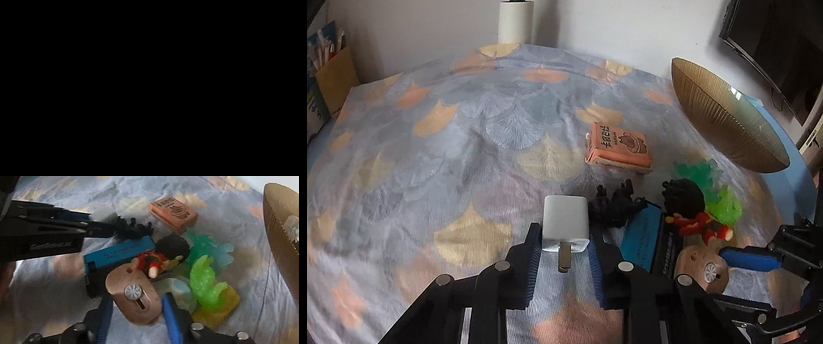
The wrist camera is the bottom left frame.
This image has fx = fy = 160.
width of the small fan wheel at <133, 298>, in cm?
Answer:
1.4
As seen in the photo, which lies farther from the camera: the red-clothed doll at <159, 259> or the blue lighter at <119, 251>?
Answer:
blue lighter
